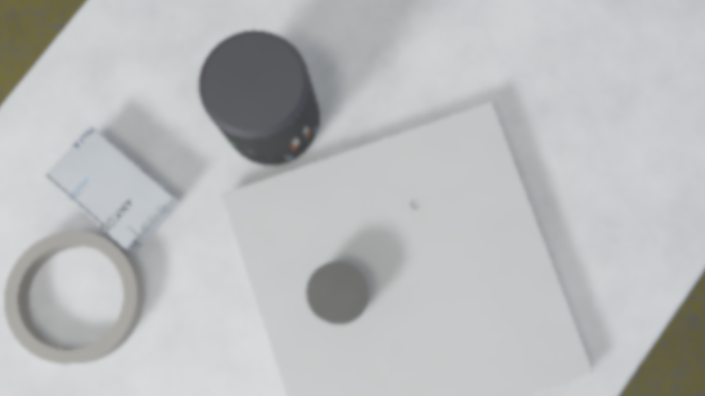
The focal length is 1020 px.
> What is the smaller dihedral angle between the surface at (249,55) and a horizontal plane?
0 degrees
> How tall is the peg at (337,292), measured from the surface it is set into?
32mm
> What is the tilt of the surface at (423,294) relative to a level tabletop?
0 degrees
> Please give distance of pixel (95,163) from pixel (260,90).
155mm
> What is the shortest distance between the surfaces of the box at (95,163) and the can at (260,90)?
56mm
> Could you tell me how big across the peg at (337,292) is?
44mm
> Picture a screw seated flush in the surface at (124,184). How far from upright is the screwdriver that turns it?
0 degrees
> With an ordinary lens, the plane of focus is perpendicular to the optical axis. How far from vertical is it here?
81 degrees
